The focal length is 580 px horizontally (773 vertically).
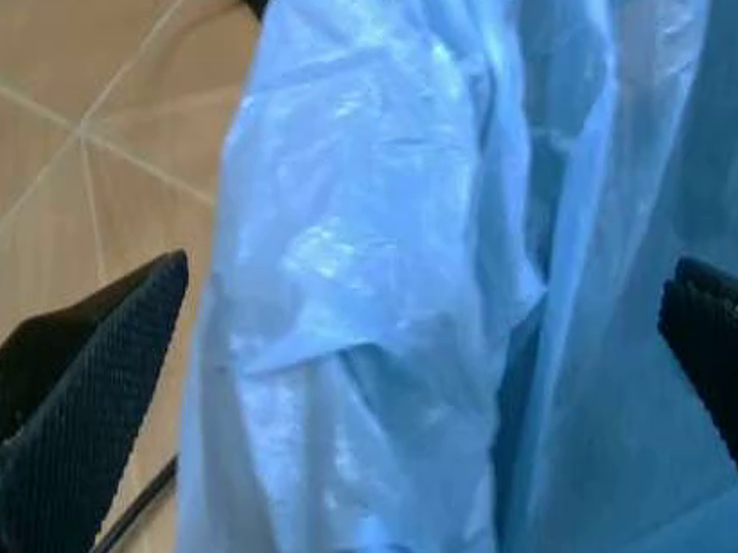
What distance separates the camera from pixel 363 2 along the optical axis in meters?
0.122

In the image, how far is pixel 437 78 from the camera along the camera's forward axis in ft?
0.404

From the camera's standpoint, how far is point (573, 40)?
0.516ft

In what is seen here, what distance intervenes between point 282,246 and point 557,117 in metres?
0.105

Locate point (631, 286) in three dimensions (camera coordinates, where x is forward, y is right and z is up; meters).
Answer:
(0.212, 0.097, -0.003)

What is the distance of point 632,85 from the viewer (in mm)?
176

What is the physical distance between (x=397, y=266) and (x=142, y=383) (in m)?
0.047

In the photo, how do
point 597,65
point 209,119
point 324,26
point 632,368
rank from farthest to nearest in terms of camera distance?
1. point 209,119
2. point 632,368
3. point 597,65
4. point 324,26

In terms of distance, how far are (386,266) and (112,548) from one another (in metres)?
0.278

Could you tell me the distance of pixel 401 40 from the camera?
121 millimetres

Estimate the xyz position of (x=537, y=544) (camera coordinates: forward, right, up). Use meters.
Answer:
(0.261, 0.076, -0.091)

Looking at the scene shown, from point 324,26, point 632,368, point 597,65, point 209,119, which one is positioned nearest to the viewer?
point 324,26

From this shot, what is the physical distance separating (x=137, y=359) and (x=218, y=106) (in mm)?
382

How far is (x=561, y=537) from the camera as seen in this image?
0.257 metres

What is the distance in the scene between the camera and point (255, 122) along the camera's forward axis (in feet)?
0.366

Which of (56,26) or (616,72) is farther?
(56,26)

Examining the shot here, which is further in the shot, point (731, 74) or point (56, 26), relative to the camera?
point (56, 26)

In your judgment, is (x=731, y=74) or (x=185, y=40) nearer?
(x=731, y=74)

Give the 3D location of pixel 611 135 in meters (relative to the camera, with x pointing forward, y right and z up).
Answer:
(0.176, 0.075, 0.032)

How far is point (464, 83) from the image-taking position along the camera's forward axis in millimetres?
132

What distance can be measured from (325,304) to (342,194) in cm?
1.7

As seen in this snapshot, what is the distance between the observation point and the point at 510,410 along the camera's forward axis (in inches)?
8.90

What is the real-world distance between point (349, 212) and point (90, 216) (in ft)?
1.159
